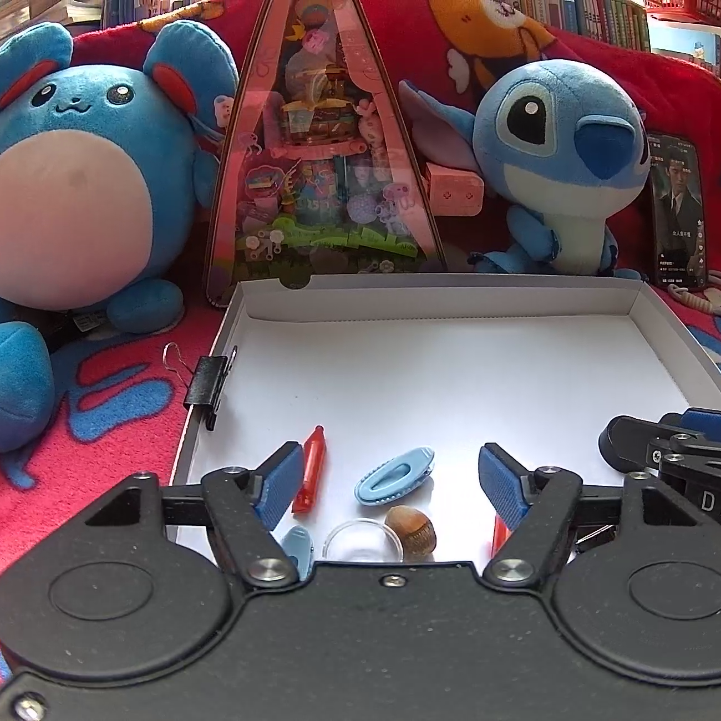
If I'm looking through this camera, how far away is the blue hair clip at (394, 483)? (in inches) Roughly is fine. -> The depth is 7 in.
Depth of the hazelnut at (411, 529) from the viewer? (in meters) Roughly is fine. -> That's 0.15 m.
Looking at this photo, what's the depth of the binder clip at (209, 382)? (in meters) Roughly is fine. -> Maybe 0.18 m.
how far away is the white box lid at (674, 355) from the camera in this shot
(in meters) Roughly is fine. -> Roughly 0.25 m from the viewpoint.
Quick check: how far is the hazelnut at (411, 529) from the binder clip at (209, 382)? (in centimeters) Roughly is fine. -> They're about 11 cm apart.
